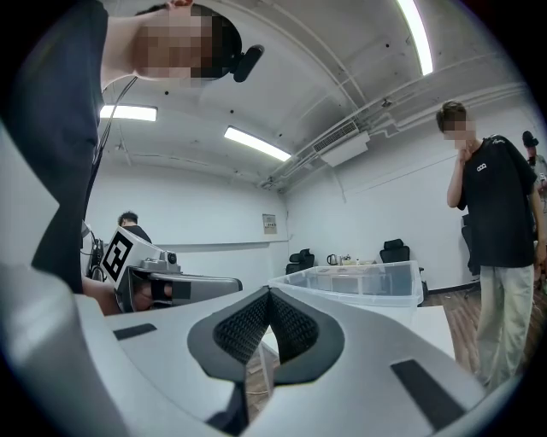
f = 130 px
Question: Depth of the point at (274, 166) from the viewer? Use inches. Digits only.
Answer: 121.8

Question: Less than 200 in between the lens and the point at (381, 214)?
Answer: Yes

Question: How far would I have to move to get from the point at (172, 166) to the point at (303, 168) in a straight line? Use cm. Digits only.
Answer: 314.2

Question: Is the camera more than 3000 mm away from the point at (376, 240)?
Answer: No

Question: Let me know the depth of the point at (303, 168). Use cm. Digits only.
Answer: 331.1

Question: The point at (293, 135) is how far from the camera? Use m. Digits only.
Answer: 2.342

